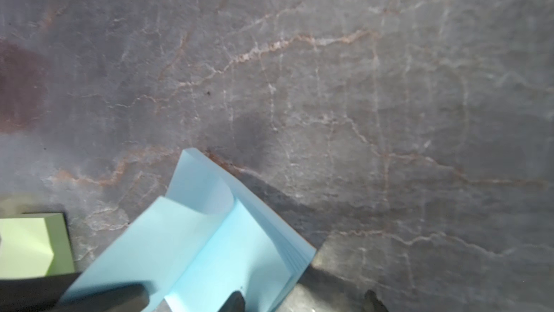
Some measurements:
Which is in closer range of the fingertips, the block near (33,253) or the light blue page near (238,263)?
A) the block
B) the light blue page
B
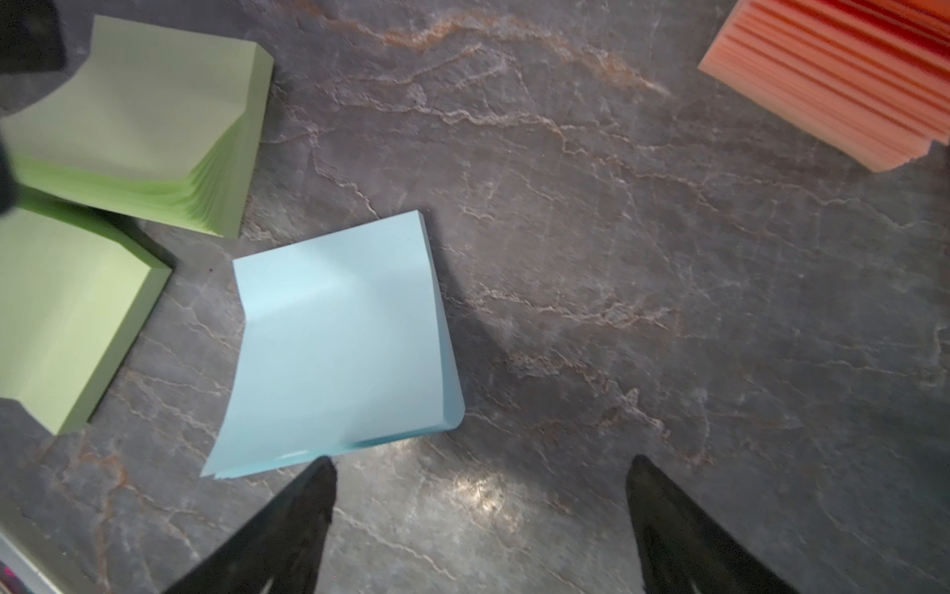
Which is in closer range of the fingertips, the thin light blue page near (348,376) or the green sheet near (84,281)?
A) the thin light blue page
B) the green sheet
A
